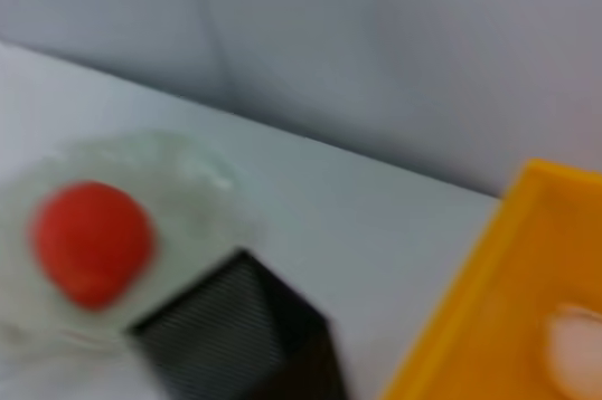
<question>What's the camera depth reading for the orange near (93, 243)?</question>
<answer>Estimated at 476 mm.</answer>
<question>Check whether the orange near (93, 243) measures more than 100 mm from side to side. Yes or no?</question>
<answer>No</answer>
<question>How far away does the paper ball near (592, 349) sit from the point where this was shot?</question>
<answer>370 mm.</answer>
